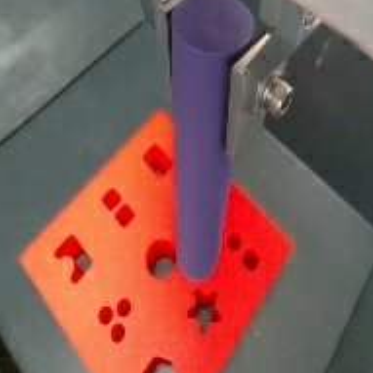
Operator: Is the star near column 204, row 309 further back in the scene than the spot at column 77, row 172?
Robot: no
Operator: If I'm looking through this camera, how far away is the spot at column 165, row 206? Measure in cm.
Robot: about 38.3 cm
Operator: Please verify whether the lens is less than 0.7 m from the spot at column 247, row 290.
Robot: yes
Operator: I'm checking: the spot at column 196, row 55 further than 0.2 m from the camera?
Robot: no
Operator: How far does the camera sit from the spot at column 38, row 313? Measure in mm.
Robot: about 386 mm
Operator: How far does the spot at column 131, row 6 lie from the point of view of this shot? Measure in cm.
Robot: about 56.0 cm
